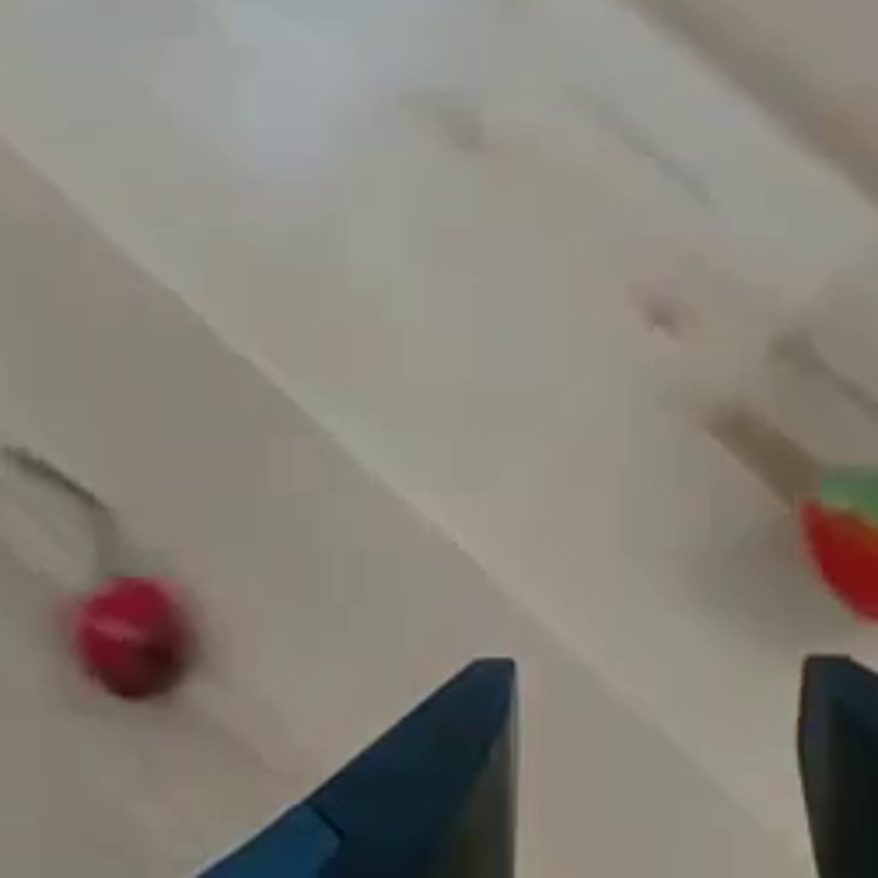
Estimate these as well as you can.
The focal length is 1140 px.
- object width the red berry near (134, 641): 2 cm.
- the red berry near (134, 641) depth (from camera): 20 cm.
